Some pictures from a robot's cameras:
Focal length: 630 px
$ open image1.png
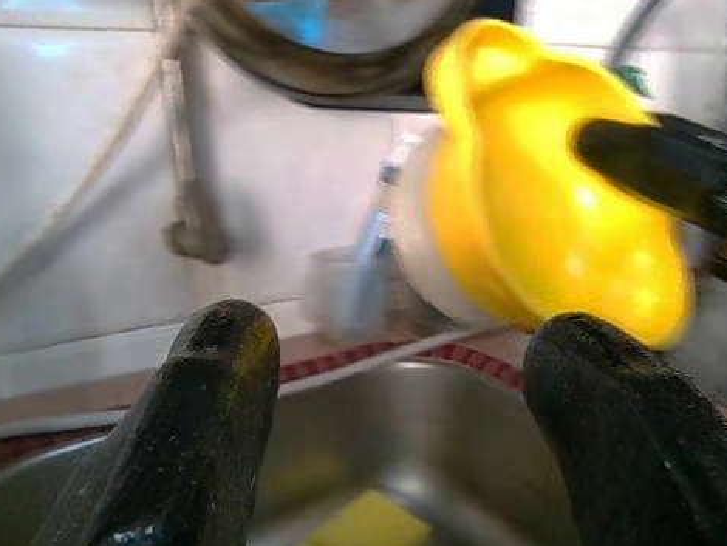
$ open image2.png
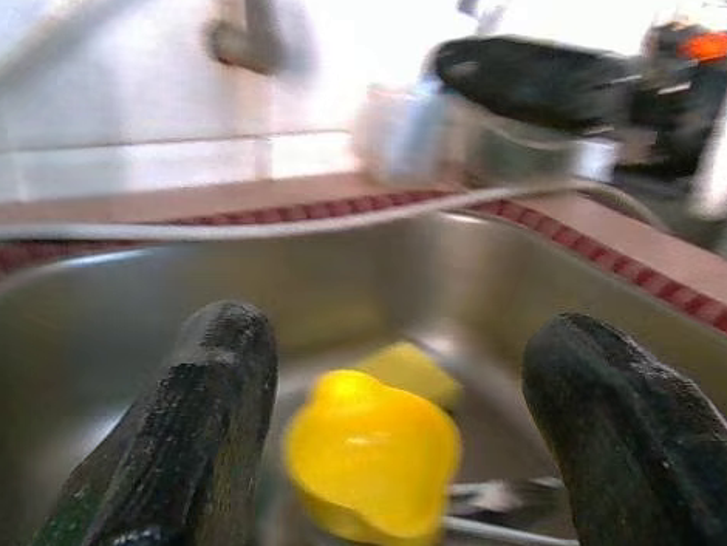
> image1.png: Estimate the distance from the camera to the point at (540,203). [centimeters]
Depth: 25.9 cm.
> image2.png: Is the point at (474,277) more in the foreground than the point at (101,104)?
no
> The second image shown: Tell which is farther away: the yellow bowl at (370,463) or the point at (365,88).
My answer is the point at (365,88).
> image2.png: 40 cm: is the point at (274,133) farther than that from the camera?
yes
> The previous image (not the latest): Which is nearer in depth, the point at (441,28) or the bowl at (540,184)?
Pretty sure it's the bowl at (540,184).
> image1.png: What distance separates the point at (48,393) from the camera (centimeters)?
Roughly 47.5 cm.
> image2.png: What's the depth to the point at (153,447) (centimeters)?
Around 6.2 cm.
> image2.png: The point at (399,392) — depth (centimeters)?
The depth is 42.1 cm.
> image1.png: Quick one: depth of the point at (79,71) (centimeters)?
That's 45.8 cm.
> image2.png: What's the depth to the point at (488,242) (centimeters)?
The point at (488,242) sits about 50.6 cm away.
